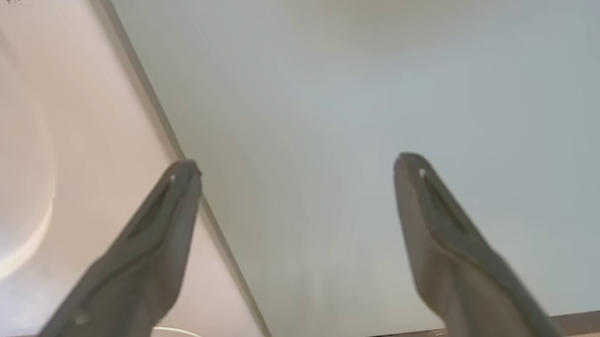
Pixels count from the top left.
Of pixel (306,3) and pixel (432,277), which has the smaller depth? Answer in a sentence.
In this photo, of pixel (306,3) and pixel (432,277), the one closer to the camera is pixel (432,277).
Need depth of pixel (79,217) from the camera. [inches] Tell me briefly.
The camera is separated from pixel (79,217) by 15.4 in.
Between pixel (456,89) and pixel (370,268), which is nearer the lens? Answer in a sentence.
Between pixel (456,89) and pixel (370,268), the nearer to the camera turns out to be pixel (456,89).
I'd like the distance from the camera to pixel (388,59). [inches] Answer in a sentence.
Seen from the camera, pixel (388,59) lies at a depth of 11.5 in.
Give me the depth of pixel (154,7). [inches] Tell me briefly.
Pixel (154,7) appears at a camera distance of 10.6 in.
